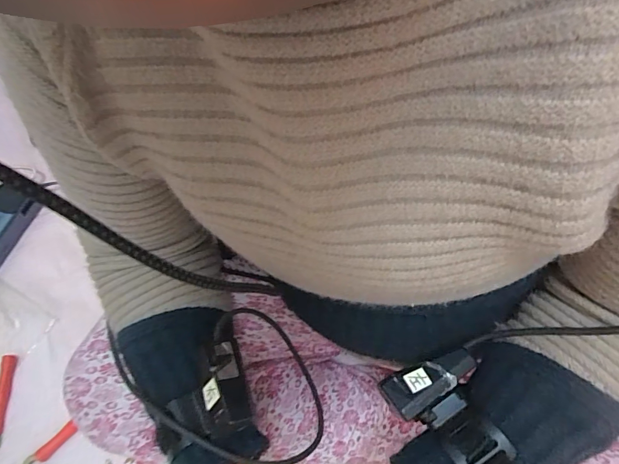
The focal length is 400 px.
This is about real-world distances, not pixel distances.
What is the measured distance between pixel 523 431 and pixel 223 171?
238 mm

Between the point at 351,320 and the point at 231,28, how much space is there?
0.258 meters

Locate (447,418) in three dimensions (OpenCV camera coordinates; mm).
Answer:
(95, 129, 274)

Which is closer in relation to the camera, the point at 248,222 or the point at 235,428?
the point at 248,222

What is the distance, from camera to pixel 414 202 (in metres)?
0.174

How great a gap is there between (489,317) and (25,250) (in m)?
0.586

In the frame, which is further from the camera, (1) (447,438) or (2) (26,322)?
(2) (26,322)

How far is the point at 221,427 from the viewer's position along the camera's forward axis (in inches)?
10.30

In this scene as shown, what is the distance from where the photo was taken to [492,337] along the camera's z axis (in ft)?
0.977

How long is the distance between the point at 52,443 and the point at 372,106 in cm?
49.7

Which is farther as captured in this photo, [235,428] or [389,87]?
[235,428]

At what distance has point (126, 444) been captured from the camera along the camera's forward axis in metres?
0.350

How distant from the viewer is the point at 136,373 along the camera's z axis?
1.017 feet

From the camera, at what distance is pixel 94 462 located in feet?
1.368

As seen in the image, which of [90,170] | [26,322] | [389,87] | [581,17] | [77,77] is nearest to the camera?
[581,17]

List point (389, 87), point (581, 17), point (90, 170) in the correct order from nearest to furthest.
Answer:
point (581, 17)
point (389, 87)
point (90, 170)

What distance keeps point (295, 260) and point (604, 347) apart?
19.9 centimetres

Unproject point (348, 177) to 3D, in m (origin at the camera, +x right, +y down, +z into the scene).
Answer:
(0.017, -0.024, 0.172)

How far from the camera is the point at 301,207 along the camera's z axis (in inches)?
7.39

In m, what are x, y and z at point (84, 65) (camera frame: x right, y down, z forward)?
(-0.109, -0.081, 0.191)

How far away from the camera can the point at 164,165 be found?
0.717 feet

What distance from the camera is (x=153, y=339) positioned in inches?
12.52

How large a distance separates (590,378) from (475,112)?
202 millimetres
